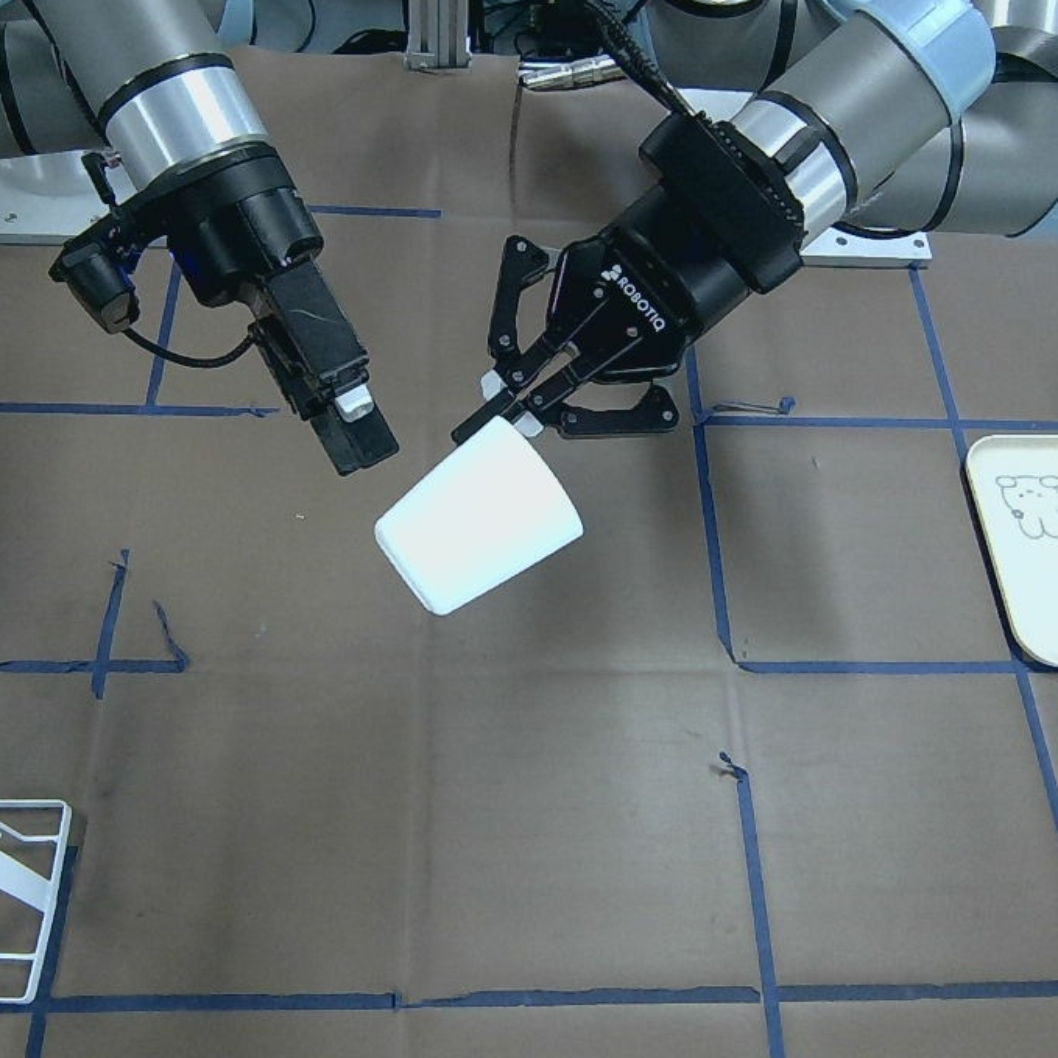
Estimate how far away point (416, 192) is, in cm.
110.1
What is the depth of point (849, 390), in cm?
100.8
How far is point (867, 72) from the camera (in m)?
0.529
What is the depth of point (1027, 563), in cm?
91.7
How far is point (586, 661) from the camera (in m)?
0.863
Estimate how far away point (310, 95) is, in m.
1.166
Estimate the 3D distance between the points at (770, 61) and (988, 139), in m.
0.375
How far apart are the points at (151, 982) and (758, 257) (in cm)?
61.3
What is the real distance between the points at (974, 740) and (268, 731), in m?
0.544
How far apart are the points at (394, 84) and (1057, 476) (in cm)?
77.6
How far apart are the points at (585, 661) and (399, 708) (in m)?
0.151
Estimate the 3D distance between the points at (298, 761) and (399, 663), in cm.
10.6
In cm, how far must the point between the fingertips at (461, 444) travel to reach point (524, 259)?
9.8
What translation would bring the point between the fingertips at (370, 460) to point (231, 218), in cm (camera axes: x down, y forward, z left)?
-11.8, -5.2, 6.2
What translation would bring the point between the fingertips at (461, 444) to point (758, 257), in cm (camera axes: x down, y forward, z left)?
-7.7, -7.6, -13.2
